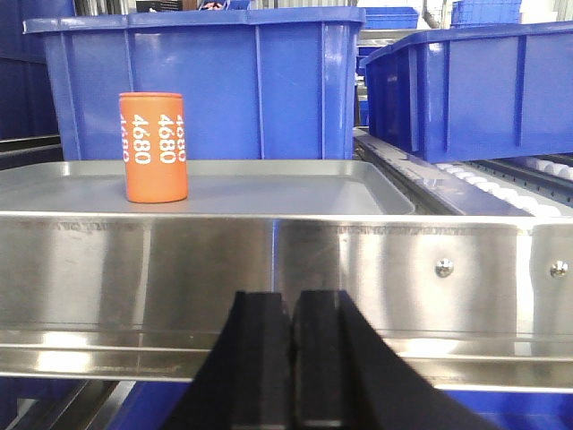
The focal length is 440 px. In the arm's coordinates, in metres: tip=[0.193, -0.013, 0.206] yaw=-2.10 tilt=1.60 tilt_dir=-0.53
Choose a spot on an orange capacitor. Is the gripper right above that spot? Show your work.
Orange capacitor: pixel (155, 148)
Spot straight below the gripper: (293, 428)
Error right in the image ~ -0.095 m
Error up in the image ~ 0.219 m
Image right, in the arm's axes = (cos(yaw), sin(yaw)) = (cos(-2.10), sin(-2.10)) = (-0.505, -0.863)
Image up, in the arm's axes = (-sin(yaw), cos(yaw)) = (0.863, -0.505)
Move = error right * image right + error up * image up = -0.095 * (-0.505, -0.863) + 0.219 * (0.863, -0.505) = (0.237, -0.029) m
Goal = tip + move = (0.193, -0.013) + (0.237, -0.029) = (0.430, -0.042) m
Length of the move = sqrt(0.237**2 + (-0.029)**2) = 0.239 m
Lined up (within 0.02 m)? 0.239 >= 0.02, so no
